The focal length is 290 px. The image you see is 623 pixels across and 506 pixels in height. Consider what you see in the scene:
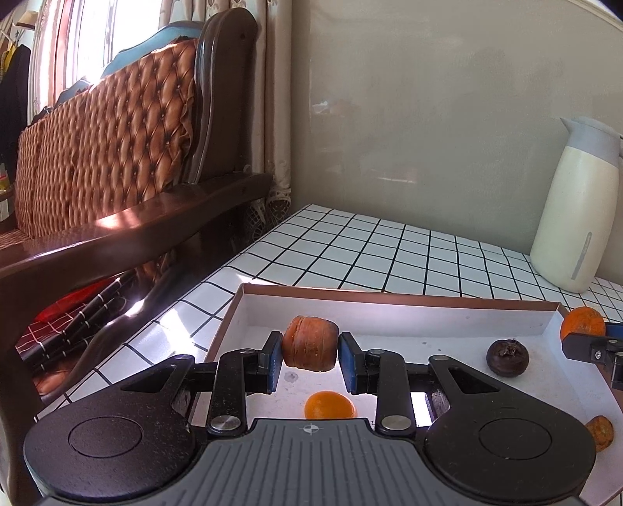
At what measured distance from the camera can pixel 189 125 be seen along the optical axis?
0.404 metres

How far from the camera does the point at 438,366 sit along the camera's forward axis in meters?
0.088

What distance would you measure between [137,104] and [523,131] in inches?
28.20

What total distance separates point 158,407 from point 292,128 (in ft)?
1.904

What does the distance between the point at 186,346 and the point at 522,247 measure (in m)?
0.570

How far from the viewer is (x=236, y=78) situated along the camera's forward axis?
42.3 cm

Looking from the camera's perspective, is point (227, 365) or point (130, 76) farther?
point (130, 76)

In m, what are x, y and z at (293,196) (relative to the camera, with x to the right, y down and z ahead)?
(-0.040, -0.156, 0.614)

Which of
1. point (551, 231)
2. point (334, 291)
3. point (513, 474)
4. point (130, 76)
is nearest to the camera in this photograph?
point (513, 474)

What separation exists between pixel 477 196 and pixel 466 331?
326 mm

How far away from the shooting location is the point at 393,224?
1.649ft

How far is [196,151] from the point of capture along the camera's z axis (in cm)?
42.2

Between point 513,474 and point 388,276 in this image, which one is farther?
point 388,276

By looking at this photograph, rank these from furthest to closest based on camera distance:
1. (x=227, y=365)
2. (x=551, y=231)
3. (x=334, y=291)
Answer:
(x=551, y=231)
(x=334, y=291)
(x=227, y=365)

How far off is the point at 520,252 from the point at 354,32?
522mm

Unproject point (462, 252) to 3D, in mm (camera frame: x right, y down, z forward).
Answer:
(241, -27, 421)

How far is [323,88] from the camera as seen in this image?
1.580ft

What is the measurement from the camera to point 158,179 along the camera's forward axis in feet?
1.396

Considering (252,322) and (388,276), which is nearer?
(252,322)

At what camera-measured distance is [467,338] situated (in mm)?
245

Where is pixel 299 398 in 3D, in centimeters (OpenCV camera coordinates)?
(-0.9, 9.3, 19.5)

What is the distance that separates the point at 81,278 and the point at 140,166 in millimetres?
304

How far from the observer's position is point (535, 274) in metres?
0.366
